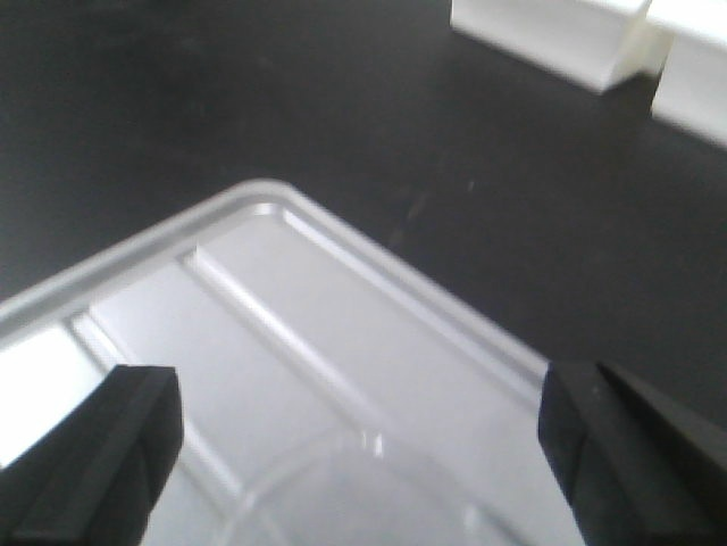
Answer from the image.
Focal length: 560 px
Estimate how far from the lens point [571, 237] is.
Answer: Roughly 26.5 cm from the viewpoint.
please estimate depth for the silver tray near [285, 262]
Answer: That's 23.0 cm.
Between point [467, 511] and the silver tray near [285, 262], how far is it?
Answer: Looks like 11.6 cm.
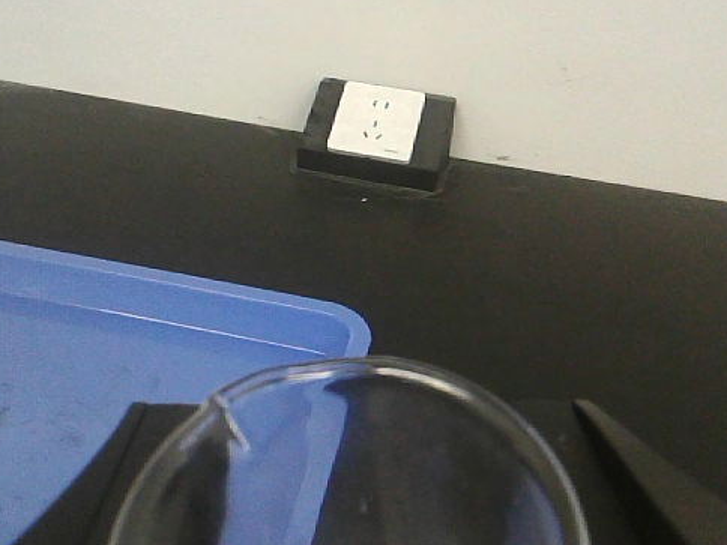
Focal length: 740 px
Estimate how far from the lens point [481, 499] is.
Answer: Roughly 10.4 cm from the viewpoint.
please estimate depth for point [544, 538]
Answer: That's 9.2 cm.
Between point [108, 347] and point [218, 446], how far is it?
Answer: Looks like 43.5 cm.
